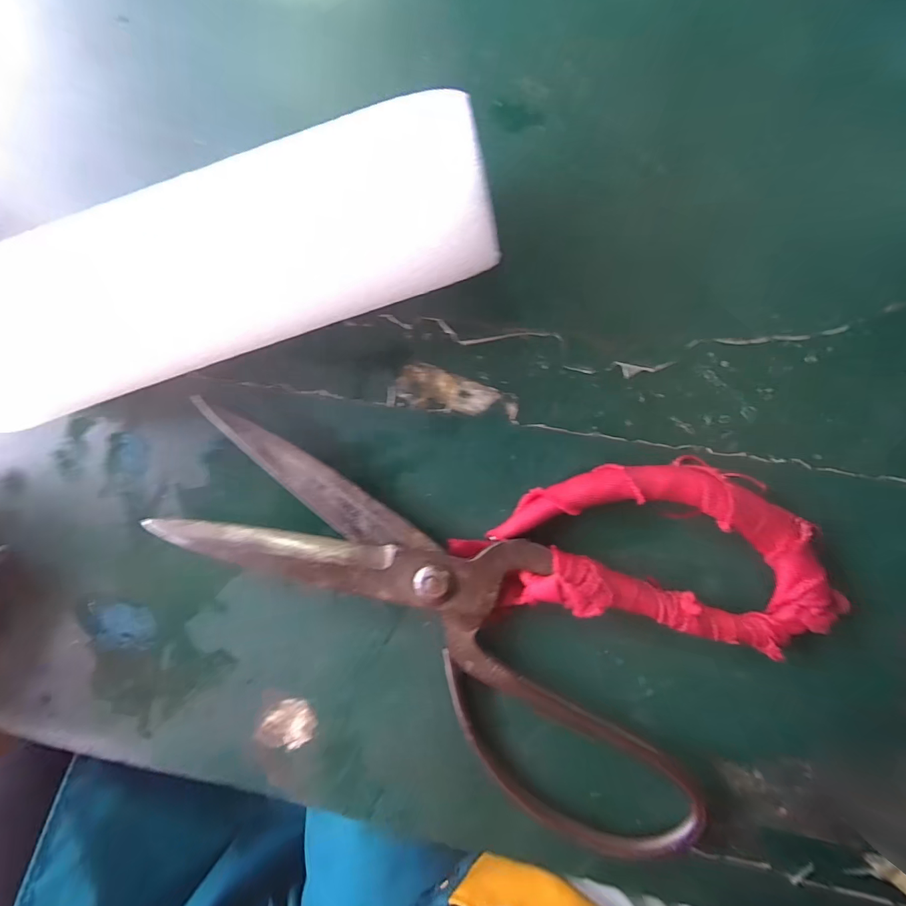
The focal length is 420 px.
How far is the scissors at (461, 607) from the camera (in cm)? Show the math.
Edges: (151, 521), (673, 854)
Real size across the view ≈ 20.1 cm
Apparent size = √((673 - 151)² + (854 - 521)²) = 619 px
Depth = focal length · real size / apparent size = 420 · 20.1 / 619 = 13.6 cm
